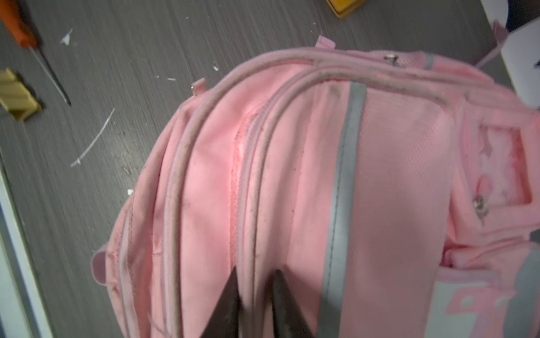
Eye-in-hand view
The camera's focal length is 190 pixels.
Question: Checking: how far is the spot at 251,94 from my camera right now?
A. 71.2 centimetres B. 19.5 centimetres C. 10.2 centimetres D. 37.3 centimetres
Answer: C. 10.2 centimetres

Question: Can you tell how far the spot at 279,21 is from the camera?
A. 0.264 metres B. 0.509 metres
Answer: A. 0.264 metres

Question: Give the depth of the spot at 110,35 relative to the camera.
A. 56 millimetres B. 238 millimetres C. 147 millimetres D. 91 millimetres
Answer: B. 238 millimetres

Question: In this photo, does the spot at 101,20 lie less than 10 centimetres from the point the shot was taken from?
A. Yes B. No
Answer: B. No

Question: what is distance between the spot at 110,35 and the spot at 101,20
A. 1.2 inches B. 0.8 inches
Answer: B. 0.8 inches

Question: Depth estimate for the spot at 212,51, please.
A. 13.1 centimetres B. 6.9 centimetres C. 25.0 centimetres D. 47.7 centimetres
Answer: C. 25.0 centimetres

